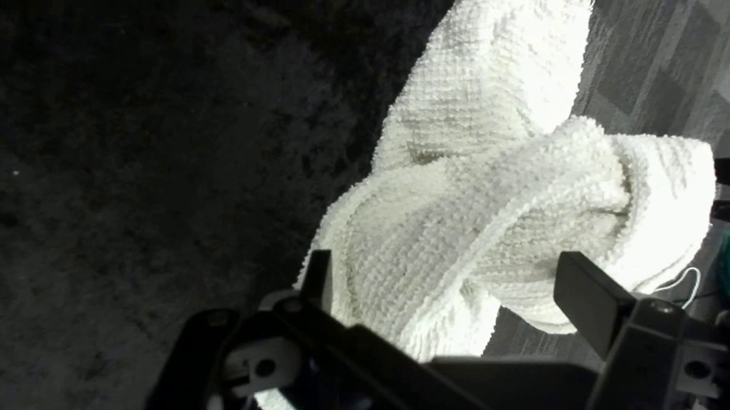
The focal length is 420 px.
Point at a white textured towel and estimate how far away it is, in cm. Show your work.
Pixel: (445, 211)
Edges: (387, 115), (668, 281)
Span in pixels = sqrt((668 - 387)**2 + (281 - 115)**2) = 326 px
True span ~ 13.9 cm
Distance from the camera = focal length * true span / span in pixels = 420 * 13.9 / 326 = 17.9 cm
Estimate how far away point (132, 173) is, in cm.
17.4
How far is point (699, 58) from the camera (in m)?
1.776
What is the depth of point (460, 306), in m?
0.200
